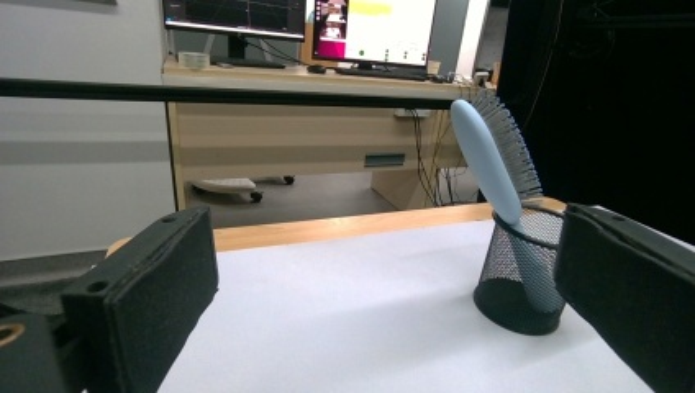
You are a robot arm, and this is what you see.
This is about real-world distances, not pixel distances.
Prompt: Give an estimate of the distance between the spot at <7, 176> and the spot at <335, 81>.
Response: 44.9 inches

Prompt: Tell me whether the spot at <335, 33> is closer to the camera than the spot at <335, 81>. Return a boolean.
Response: false

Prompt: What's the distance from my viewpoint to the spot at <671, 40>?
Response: 44.8 inches

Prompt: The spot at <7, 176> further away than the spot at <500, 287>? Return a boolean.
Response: true

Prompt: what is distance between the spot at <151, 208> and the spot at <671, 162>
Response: 72.3 inches

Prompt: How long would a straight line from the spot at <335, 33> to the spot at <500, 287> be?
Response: 63.8 inches

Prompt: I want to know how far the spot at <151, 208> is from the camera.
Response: 52.7 inches

